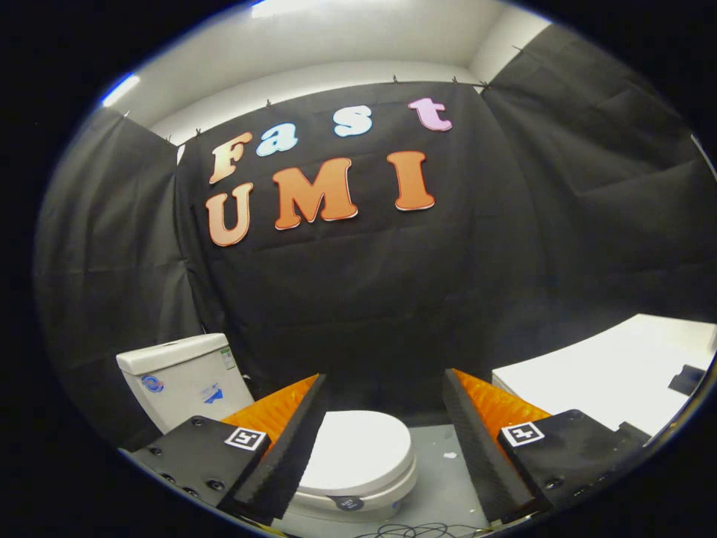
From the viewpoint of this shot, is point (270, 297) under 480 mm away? No
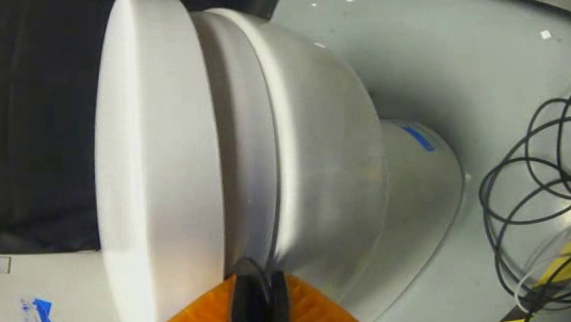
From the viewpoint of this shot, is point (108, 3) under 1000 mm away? Yes
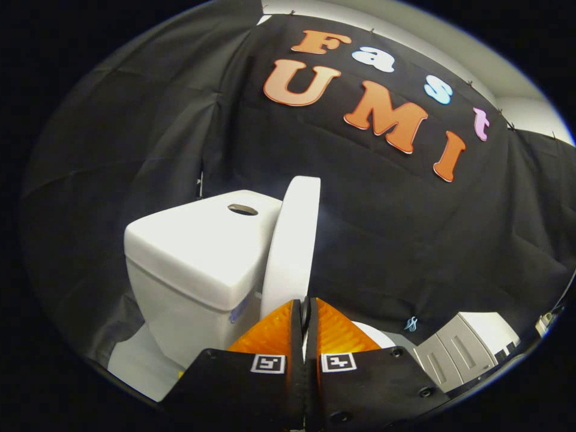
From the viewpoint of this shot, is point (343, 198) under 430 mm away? No
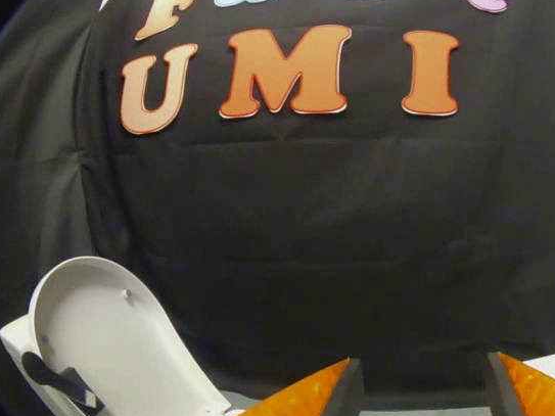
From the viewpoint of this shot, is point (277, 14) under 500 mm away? No
